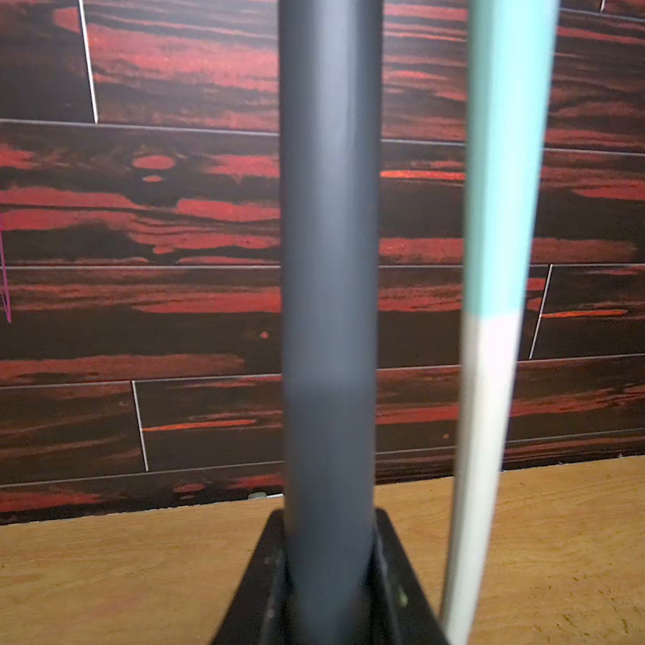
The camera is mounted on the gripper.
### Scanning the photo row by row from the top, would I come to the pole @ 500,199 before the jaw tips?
Yes

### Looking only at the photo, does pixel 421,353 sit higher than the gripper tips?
Yes

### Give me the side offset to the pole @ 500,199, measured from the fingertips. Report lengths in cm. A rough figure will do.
Right 2 cm

